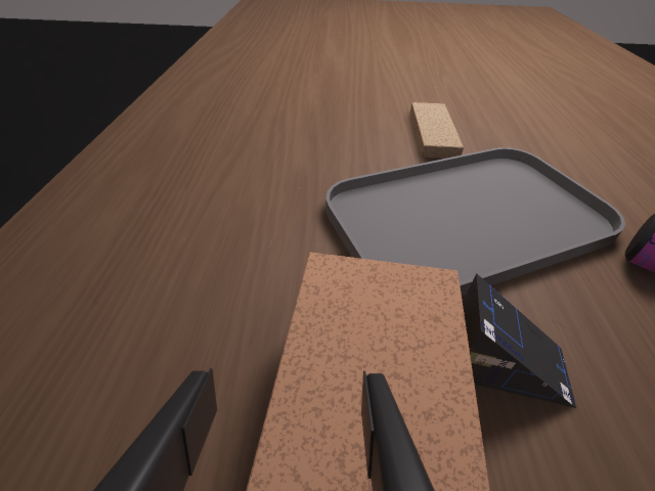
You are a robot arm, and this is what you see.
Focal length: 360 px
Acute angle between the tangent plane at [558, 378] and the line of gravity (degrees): 52
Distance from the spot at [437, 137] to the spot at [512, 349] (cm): 33.8
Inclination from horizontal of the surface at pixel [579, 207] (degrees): 1
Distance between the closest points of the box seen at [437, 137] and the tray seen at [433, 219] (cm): 1.3
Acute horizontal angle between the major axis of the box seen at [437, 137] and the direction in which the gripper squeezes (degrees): 88
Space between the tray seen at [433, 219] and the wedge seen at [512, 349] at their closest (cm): 2.3
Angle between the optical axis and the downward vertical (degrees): 46
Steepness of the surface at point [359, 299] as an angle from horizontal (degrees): 0
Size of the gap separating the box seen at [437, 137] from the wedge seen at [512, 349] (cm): 26.7
